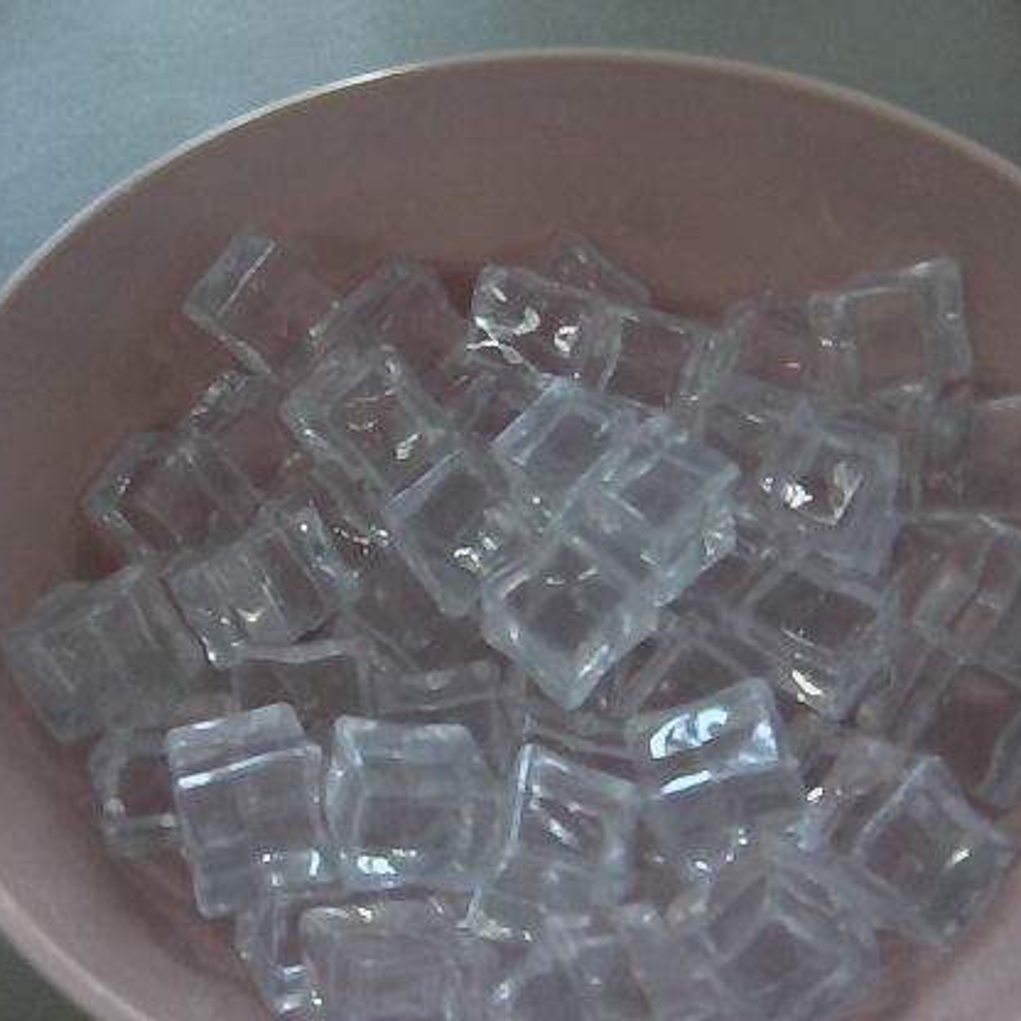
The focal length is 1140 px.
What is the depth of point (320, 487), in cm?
22.4
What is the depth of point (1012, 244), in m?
0.200
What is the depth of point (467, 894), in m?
0.180
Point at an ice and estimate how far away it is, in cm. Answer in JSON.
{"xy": [244, 771], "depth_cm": 18.5}
